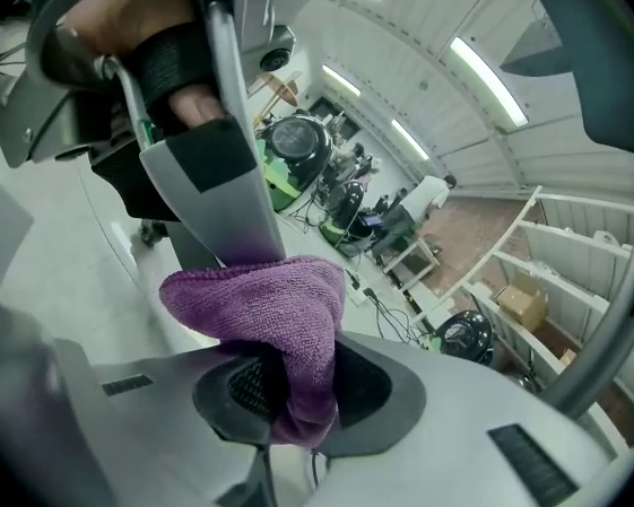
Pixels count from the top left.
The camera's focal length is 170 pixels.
The spot at (410, 341) is at a depth of 88.5cm.
The cloth at (263, 293) and the spot at (344, 177) are 279.2cm apart.
A straight line from the spot at (302, 267) to the spot at (293, 86) would be 209.0cm long.
Straight-line distance, the spot at (216, 243) to the spot at (371, 236): 107.3cm.
The actual distance between the spot at (400, 251) and the spot at (410, 341) is close to 201.5cm.
Measured from the camera, the spot at (371, 236) is 105.8cm away.
The camera depth at the cloth at (263, 293) is 7.3cm.
The range from the camera to the spot at (293, 86) is 129.1cm.
